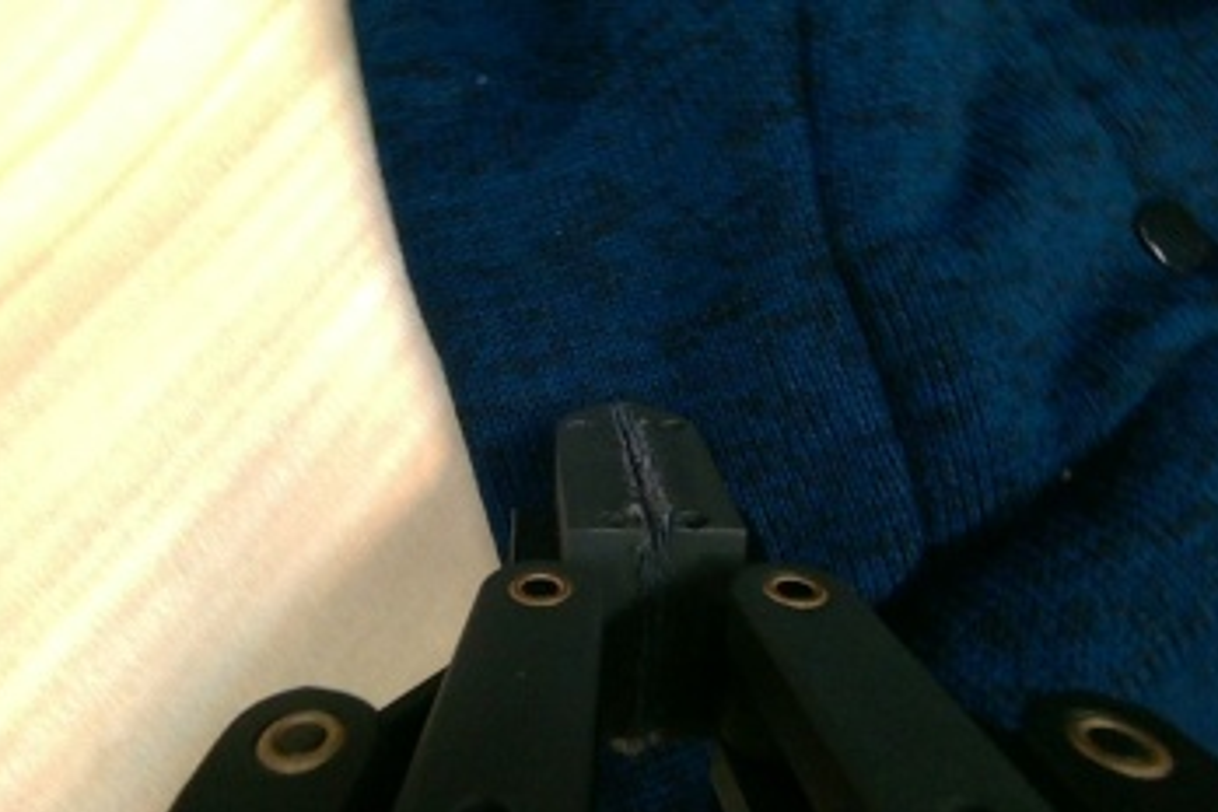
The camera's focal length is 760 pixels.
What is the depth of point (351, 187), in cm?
12.1
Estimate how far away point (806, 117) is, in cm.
11.7
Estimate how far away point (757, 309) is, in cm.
10.6
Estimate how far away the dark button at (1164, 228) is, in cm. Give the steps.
Real size ≈ 1.3 cm
Opposite edges: (1141, 205), (1201, 265)
Apparent size = √((1201 − 1141)² + (265 − 205)²) = 85 px
Distance from the camera = focal length × real size ÷ apparent size = 760 × 1.3 ÷ 85 = 11.6 cm
